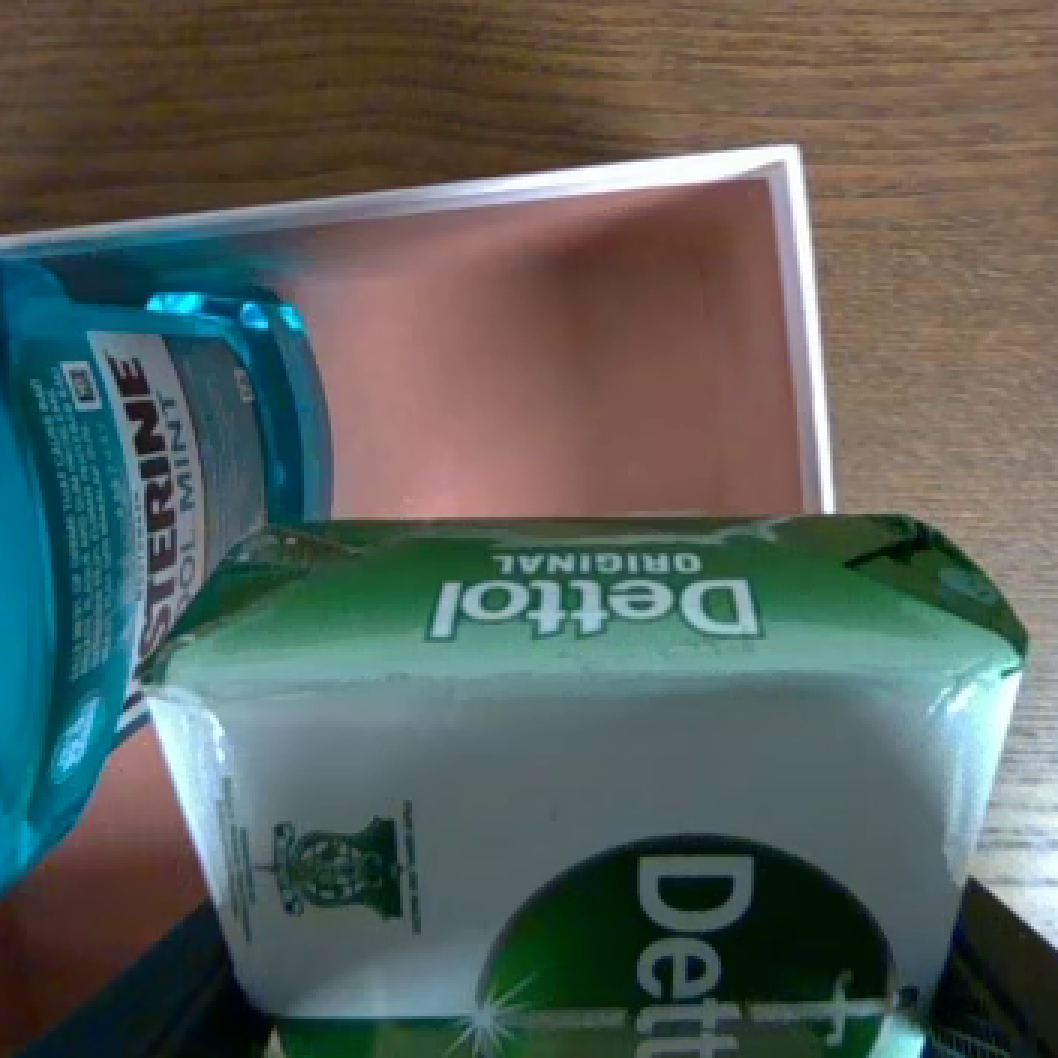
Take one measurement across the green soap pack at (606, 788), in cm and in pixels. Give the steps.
Real span ≈ 5.0 cm
Edges: (178, 788), (987, 788)
Apparent span = 987 - 178 = 809 px
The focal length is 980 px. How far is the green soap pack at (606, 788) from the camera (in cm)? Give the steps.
Depth = focal length × real span / apparent span = 980 × 5.0 / 809 = 6.1 cm
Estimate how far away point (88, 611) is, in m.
0.113
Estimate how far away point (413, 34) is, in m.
0.214
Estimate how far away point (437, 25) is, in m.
0.214
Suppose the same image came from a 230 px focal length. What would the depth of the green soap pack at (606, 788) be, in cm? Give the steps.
Depth = focal length × real span / apparent span = 230 × 5.0 / 809 = 1.4 cm
